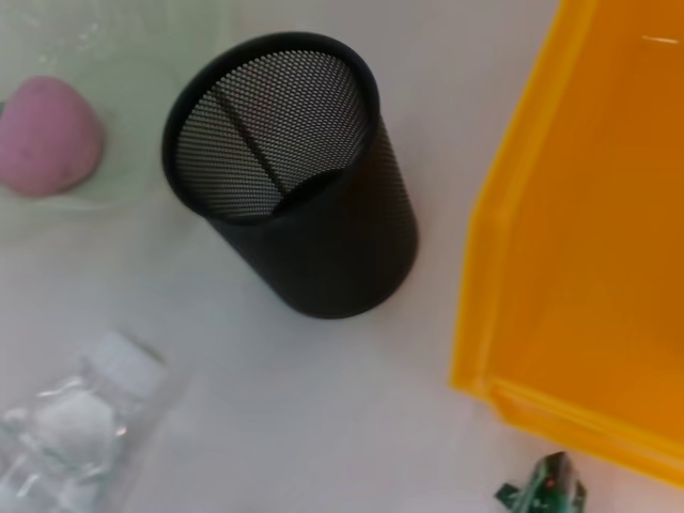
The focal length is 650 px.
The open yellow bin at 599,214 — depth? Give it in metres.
~0.293 metres

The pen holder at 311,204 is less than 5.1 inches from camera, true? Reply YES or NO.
NO

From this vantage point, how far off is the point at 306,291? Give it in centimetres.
~27.6 centimetres

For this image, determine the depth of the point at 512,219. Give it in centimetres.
~18.2 centimetres

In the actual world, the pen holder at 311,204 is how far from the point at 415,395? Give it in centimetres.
~10.8 centimetres

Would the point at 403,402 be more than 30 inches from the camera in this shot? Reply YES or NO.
NO

